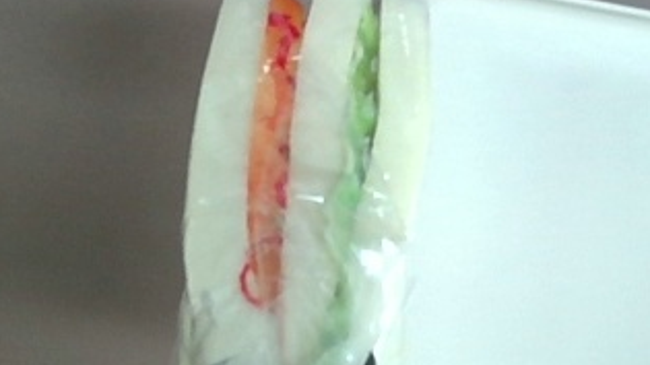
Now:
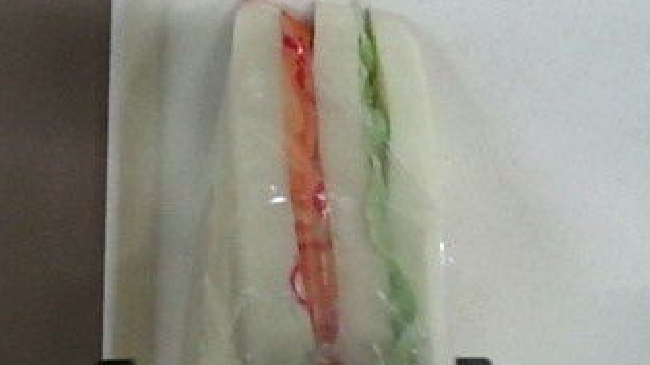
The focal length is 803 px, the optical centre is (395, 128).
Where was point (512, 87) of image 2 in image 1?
[596, 113]
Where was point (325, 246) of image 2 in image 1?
moved
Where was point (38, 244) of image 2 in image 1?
hidden
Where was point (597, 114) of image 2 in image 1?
[644, 132]
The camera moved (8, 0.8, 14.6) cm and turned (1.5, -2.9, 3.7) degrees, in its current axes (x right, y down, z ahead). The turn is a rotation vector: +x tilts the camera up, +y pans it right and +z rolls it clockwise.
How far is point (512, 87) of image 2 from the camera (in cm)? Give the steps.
Same point in image 1: (596, 113)
Lens distortion: small
Without the rotation = (596, 113) rotated by (-1.5, 2.9, -3.7) degrees = (639, 120)
Disparity in x = 639 - 512 = 127 px
Pixels from centre = 639 - 395 = 244 px
Depth = (focal length * move right - pixels from centre * move ahead) / disparity = (803 * 8 - 244 * 14.6) / 127 = (6424 - 3562.4) / 127 = 2861.6 / 127 = 22.5 cm
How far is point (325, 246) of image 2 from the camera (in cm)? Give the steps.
Same point in image 1: it moved, so can't triangulate
Depth by eye: about 16.8 cm
